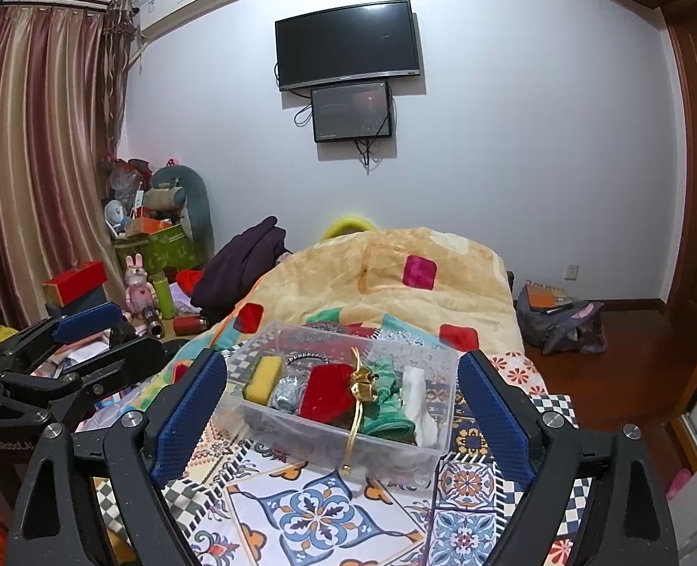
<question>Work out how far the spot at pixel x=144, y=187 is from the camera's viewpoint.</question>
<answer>approximately 170 centimeters</answer>
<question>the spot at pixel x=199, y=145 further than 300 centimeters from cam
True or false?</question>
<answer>false</answer>
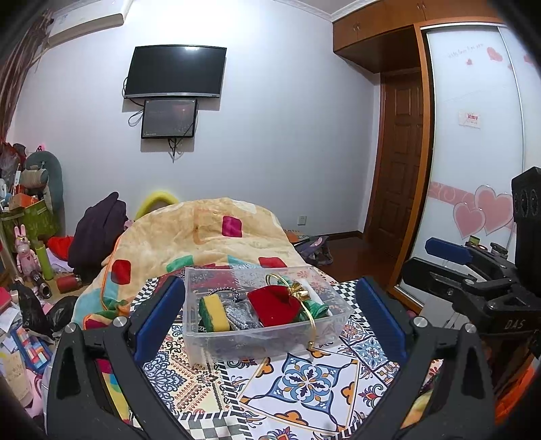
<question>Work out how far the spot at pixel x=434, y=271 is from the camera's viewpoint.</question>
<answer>approximately 10 centimeters</answer>
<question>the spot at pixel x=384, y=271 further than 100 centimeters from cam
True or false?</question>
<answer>true</answer>
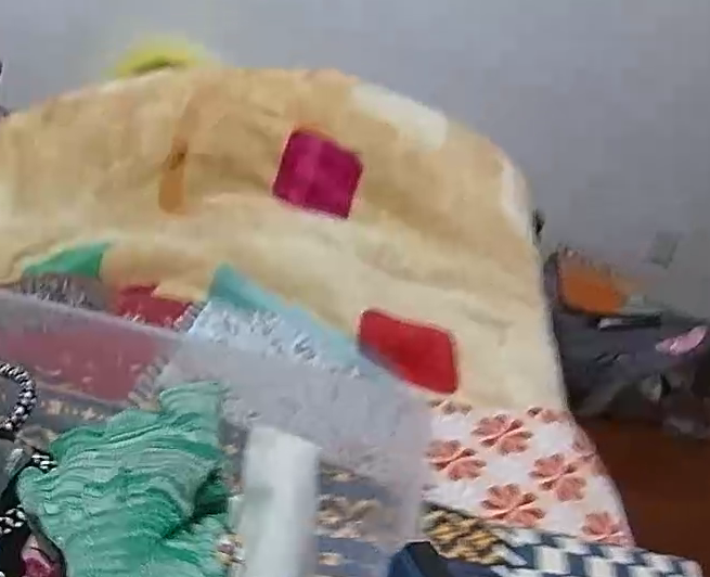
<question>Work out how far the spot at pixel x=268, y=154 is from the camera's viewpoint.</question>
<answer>approximately 69 centimeters</answer>
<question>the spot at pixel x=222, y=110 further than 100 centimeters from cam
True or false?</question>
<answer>false</answer>
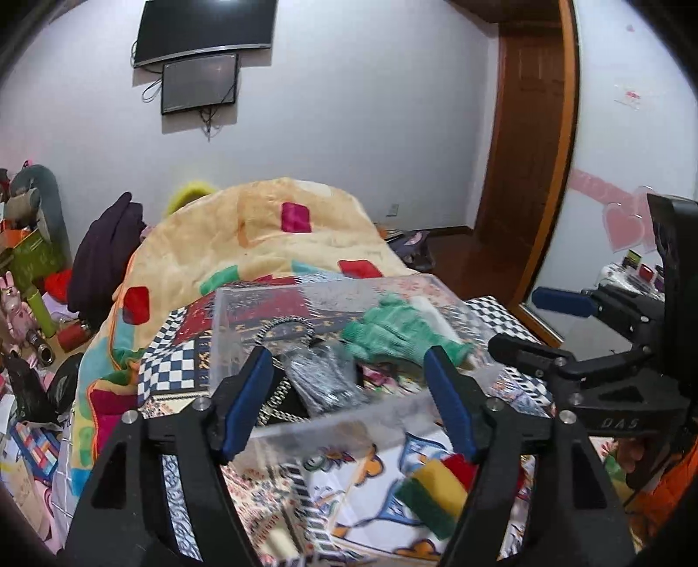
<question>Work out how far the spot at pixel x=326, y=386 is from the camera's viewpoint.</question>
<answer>approximately 18 centimeters</answer>
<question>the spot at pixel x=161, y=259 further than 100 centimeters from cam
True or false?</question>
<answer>false</answer>
